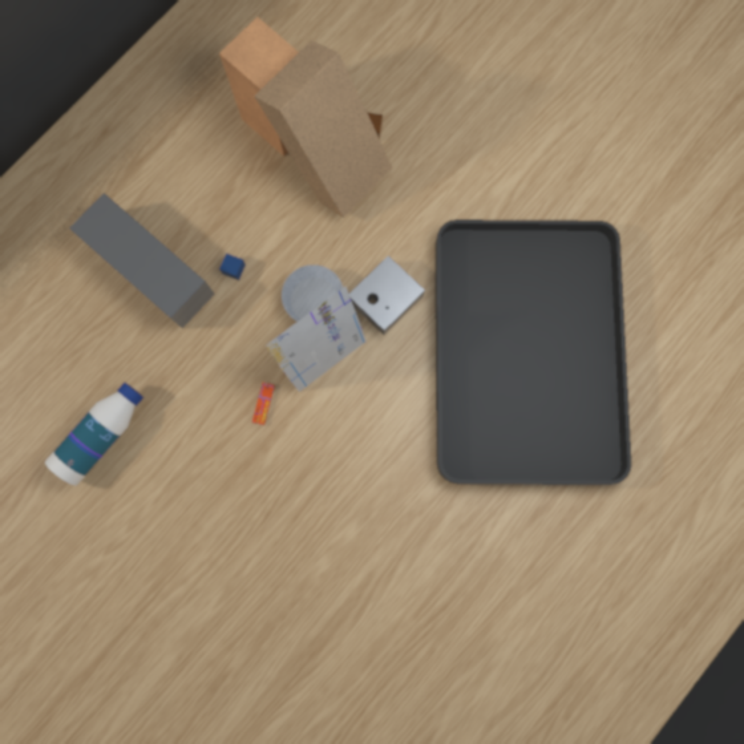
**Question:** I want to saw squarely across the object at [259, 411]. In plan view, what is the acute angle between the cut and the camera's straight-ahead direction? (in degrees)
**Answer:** 76

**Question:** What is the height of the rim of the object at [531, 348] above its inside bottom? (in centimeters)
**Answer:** 2.5

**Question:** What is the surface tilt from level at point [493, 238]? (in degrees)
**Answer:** 0

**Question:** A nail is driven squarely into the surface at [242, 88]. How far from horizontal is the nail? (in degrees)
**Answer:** 0

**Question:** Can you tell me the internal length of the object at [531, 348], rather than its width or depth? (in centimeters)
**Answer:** 31.9

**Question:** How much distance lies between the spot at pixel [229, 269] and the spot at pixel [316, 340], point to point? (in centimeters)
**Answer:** 17.0

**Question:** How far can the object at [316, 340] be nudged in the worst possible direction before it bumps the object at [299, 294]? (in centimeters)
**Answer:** 0.9

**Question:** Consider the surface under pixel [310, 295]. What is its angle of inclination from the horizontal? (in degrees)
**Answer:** 0

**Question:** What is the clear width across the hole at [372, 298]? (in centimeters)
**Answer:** 1.5

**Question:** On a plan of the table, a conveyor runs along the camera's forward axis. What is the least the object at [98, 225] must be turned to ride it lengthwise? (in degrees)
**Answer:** 49

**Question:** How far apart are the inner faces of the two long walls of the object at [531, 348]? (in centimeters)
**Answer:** 22.1

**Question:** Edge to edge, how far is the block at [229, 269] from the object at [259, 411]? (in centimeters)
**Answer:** 13.6

